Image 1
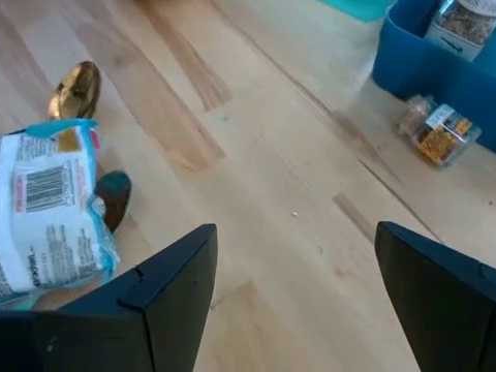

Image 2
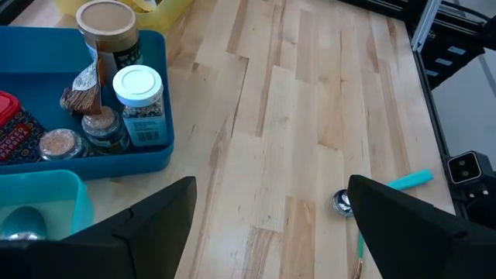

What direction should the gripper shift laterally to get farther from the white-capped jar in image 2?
Right

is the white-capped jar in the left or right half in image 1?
Right

